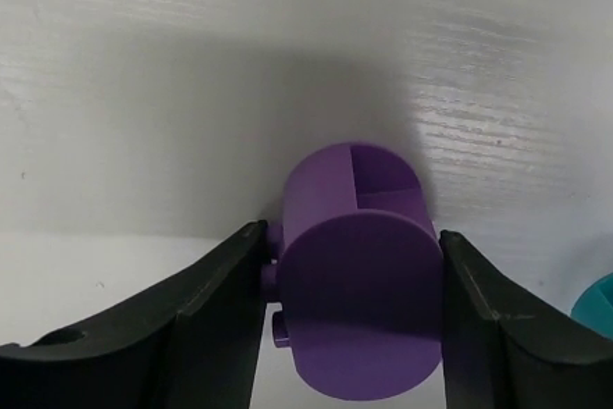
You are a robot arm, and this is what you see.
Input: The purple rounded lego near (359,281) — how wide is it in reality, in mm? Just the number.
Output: 36
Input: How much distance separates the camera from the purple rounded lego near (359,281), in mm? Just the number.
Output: 119
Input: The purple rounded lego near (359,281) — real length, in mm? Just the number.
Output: 65
